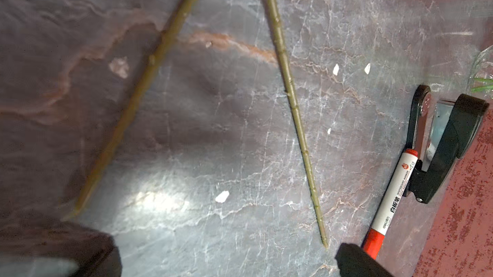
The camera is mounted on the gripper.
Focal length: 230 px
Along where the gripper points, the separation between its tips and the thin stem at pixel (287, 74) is 65 millimetres.
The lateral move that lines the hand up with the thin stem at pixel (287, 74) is 33 millimetres right.
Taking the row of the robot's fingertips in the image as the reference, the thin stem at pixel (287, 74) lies above it.
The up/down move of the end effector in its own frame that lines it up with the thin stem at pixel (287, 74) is 55 millimetres up.
